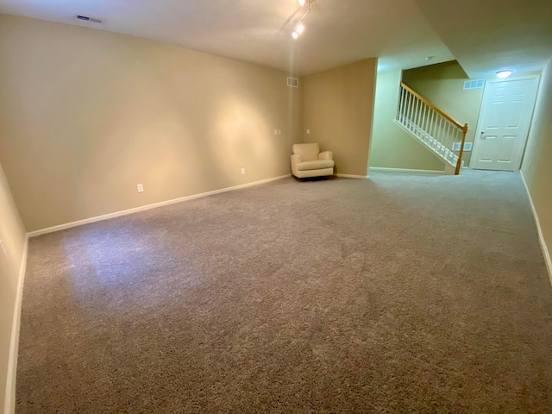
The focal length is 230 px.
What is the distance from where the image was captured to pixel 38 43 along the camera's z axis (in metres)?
2.53

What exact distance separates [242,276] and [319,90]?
5.09m

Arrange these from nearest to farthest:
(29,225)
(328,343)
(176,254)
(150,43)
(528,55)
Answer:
(328,343) < (176,254) < (29,225) < (150,43) < (528,55)

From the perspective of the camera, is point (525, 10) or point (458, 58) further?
point (458, 58)

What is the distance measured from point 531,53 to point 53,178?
730 cm

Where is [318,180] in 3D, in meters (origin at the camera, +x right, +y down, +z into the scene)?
(0.96, -0.59, 5.28)

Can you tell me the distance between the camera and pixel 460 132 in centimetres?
586

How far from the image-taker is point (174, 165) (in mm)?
3799

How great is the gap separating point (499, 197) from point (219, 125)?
466 centimetres

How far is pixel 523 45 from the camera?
11.5 feet

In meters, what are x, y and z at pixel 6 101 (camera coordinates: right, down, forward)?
(-2.82, -1.10, 2.46)

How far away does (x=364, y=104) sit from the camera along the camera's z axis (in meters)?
4.91

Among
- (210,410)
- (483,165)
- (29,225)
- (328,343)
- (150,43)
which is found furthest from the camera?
(483,165)

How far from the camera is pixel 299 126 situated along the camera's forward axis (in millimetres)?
5926

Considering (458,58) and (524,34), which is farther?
(458,58)

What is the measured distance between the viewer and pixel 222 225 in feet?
9.27

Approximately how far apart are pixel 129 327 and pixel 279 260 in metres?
1.11

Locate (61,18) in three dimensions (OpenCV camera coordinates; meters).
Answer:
(-2.31, -2.03, 2.53)

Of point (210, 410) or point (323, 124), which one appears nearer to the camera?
point (210, 410)

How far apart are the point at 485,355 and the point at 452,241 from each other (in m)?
1.36

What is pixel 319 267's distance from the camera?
1861 millimetres

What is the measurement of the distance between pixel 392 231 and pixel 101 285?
2.66 m

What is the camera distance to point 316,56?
4.28 metres
